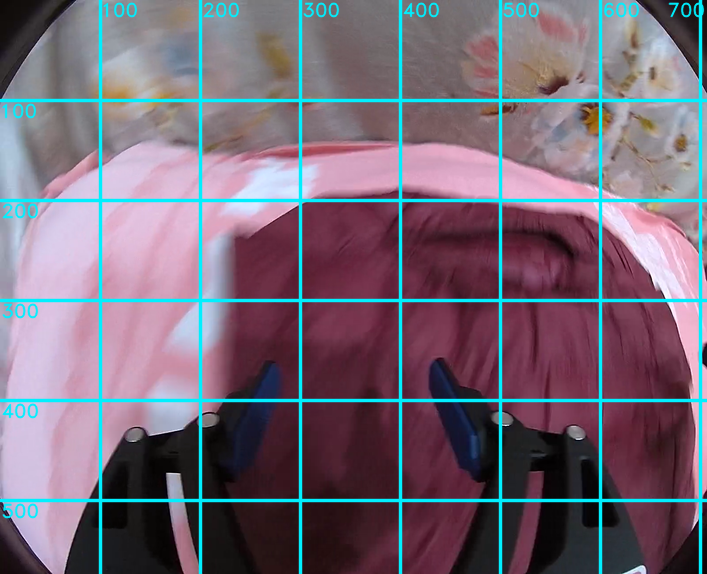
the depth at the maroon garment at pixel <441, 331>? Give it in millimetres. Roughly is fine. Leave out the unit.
182
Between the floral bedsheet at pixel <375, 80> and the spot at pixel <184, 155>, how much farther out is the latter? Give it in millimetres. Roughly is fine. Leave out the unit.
57
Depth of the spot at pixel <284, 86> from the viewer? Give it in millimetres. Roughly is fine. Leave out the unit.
259
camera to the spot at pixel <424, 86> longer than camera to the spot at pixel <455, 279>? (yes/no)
yes
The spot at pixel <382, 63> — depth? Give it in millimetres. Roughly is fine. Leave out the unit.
226
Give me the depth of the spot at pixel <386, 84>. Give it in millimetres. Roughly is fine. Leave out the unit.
255
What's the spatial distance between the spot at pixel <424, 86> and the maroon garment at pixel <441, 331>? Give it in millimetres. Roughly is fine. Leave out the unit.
287
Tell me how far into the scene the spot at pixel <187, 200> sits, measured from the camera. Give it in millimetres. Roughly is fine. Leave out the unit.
249
